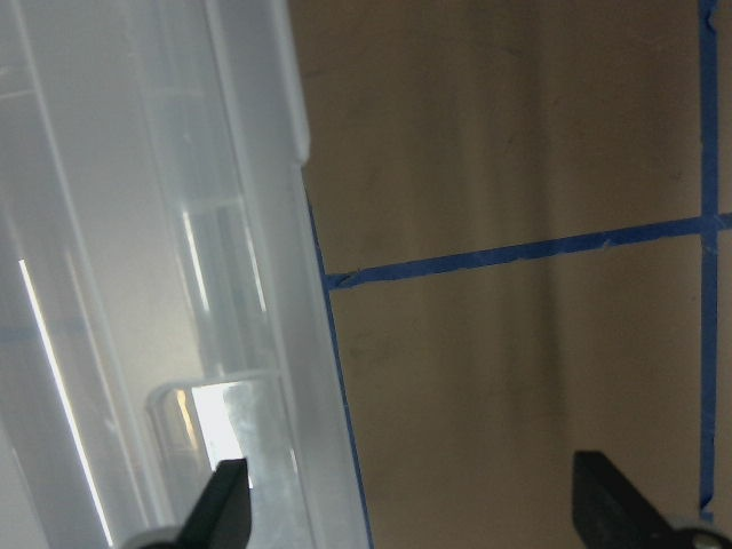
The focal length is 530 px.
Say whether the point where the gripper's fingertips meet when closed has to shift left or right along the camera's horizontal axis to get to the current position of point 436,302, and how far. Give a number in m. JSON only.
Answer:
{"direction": "right", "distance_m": 0.031}

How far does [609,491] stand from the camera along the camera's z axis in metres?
0.123

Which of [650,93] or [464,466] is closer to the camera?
[650,93]

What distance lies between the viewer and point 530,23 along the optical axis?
0.963 ft

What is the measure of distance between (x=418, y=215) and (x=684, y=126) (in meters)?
0.162

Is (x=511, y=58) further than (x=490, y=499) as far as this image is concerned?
No

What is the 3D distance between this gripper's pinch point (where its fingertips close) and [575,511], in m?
0.048

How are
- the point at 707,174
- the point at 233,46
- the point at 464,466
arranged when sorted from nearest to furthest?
the point at 233,46 → the point at 707,174 → the point at 464,466

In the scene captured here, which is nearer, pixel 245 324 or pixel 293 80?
pixel 293 80

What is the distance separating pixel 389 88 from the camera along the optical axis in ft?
0.990

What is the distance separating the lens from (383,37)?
295 millimetres

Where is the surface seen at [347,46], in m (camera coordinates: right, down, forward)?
(-0.012, -0.127, 0.296)

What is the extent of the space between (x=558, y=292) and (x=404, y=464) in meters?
0.155

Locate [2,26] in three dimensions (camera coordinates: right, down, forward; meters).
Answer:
(-0.201, -0.136, 0.289)

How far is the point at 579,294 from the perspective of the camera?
333mm

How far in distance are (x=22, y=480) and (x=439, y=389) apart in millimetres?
287

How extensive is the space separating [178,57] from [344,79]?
9.2cm

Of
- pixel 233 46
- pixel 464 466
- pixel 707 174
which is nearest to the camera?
pixel 233 46

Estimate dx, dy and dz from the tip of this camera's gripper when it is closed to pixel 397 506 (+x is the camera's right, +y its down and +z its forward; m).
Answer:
(0.009, 0.104, 0.212)

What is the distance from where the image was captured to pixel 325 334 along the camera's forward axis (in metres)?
0.337

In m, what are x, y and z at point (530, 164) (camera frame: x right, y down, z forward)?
(0.095, -0.065, 0.313)

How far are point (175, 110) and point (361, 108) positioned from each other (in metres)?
0.105

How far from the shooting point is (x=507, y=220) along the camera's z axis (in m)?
0.321

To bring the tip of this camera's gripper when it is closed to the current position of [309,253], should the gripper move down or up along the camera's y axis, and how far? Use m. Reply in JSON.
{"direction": "up", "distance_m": 0.071}

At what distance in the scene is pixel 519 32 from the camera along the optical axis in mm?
295

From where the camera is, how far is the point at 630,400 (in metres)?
0.352

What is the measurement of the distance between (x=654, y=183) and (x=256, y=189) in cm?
23.6
